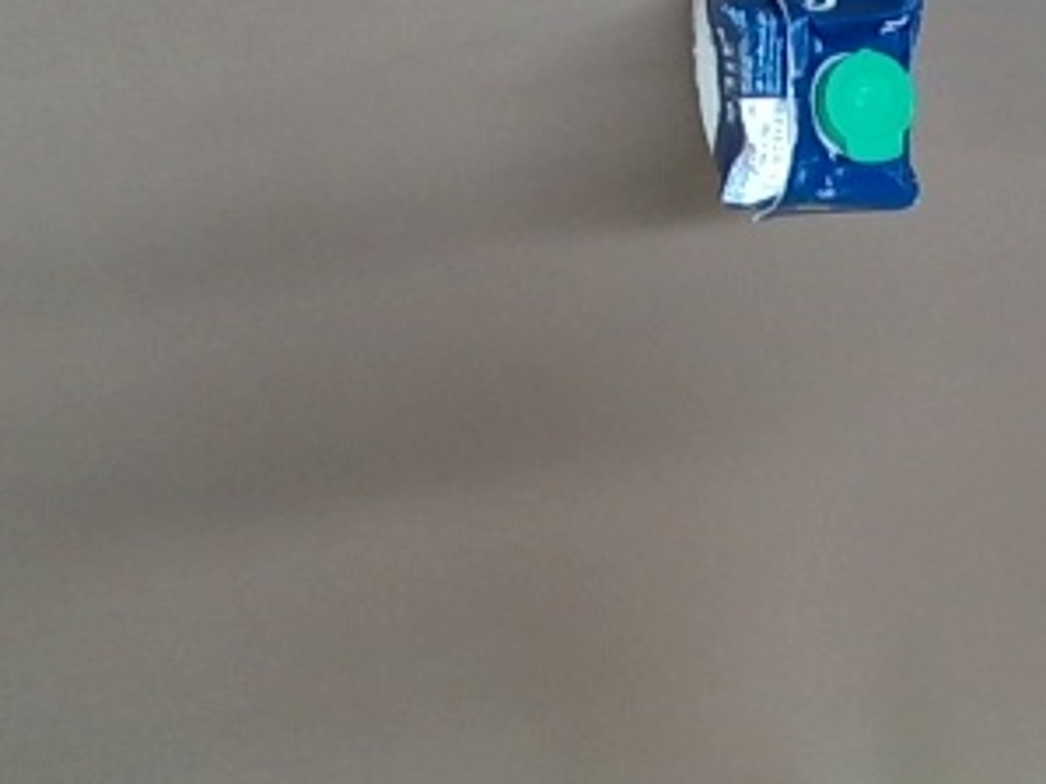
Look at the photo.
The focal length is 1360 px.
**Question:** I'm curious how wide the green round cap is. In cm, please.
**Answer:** The green round cap: about 3.0 centimetres.

